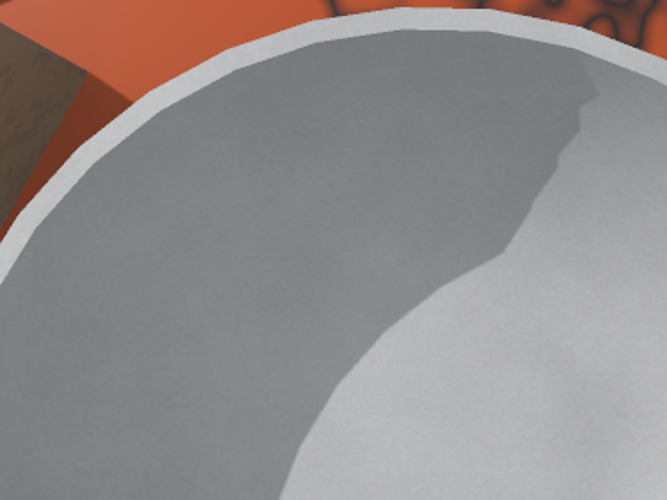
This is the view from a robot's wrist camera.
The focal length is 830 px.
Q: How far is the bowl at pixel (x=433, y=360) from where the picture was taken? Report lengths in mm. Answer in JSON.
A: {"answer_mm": 144}
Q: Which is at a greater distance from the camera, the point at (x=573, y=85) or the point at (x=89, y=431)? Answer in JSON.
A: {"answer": "point at (x=89, y=431)"}
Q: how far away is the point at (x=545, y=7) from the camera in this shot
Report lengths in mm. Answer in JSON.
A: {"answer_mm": 143}
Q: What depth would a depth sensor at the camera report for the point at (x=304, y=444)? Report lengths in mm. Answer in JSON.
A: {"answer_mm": 147}
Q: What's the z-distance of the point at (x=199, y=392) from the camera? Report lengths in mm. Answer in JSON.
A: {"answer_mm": 146}
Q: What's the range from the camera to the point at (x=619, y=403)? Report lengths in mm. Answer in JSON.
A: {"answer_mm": 140}
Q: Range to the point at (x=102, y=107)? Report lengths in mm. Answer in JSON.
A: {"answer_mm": 152}
